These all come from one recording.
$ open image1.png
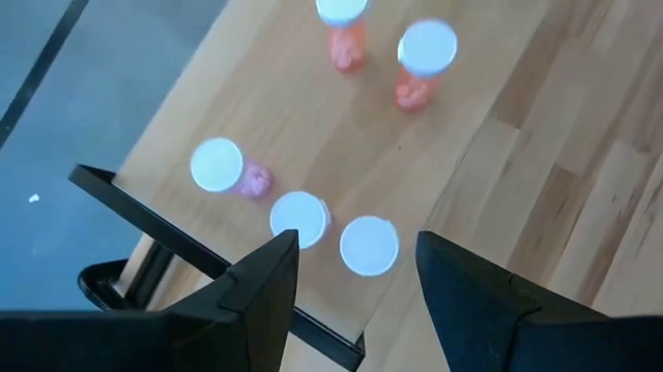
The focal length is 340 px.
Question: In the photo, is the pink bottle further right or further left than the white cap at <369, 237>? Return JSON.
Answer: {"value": "left"}

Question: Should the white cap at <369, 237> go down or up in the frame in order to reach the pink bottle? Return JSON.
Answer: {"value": "up"}

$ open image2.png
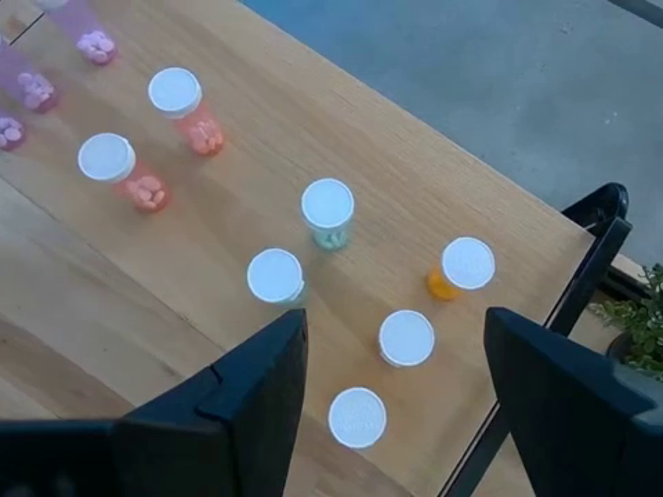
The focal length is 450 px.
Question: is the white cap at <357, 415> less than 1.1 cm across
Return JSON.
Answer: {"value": false}

